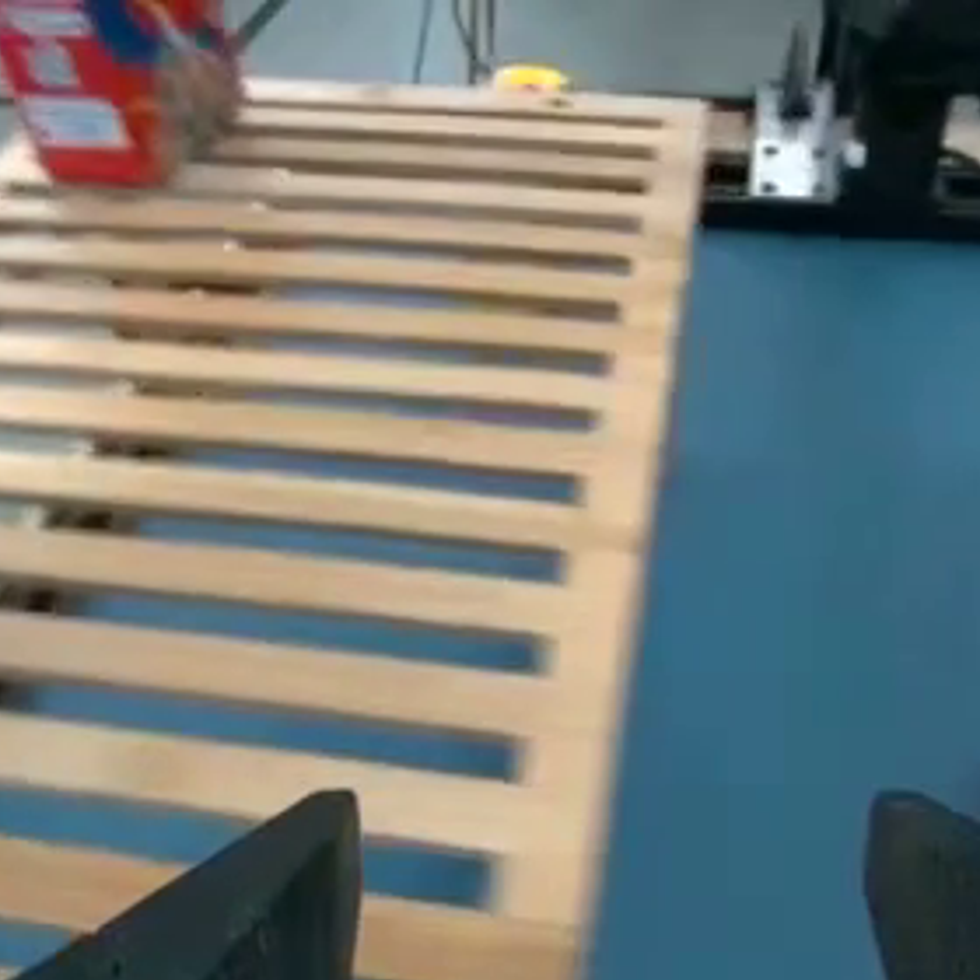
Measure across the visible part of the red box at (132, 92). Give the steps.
Real span ≈ 8.0 cm
Endpoints: (15, 92), (239, 92)
Span in pixels = 239 - 15 = 224 px
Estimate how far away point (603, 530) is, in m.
0.260
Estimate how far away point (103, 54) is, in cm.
34.9
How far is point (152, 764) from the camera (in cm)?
21.5
